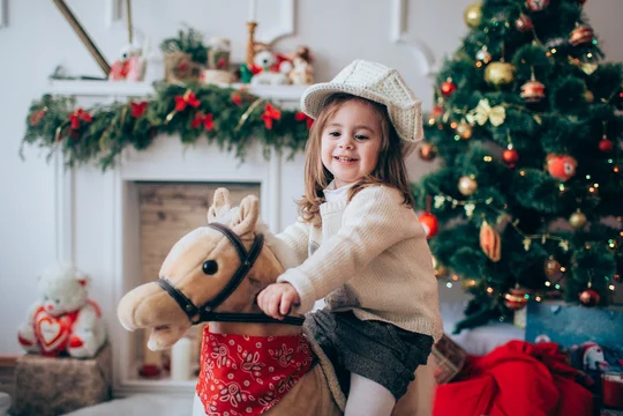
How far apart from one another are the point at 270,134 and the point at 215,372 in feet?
5.54

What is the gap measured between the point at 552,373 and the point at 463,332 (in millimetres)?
443

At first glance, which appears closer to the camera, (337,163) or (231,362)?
(231,362)

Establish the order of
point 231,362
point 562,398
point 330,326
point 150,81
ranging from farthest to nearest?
point 150,81
point 562,398
point 330,326
point 231,362

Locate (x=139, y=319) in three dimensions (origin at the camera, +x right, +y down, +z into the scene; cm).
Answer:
(-27, 17, 88)

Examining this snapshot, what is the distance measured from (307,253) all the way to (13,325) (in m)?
2.31

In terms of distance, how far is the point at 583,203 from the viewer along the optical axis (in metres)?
2.33

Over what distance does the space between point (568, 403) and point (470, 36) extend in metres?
1.54

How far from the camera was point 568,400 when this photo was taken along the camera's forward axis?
2172 mm

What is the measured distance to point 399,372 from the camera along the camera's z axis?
1129mm

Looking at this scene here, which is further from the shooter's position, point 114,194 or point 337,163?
point 114,194

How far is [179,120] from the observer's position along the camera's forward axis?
2.55 m

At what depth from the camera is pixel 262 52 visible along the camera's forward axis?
270 centimetres

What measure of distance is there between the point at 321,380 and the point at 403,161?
0.52 m

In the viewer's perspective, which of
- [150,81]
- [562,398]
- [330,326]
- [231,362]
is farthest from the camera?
[150,81]

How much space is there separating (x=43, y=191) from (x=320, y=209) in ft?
7.13

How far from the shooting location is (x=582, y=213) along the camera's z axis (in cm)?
232

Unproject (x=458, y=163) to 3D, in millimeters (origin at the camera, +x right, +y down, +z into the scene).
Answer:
(621, -188, 2432)

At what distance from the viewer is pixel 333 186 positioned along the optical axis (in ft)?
4.29

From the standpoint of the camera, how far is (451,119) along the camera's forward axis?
242 cm

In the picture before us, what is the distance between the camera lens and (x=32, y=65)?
2.89 metres

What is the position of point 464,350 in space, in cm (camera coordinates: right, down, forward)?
(65, 60, 244)

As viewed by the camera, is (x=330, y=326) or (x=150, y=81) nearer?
(x=330, y=326)
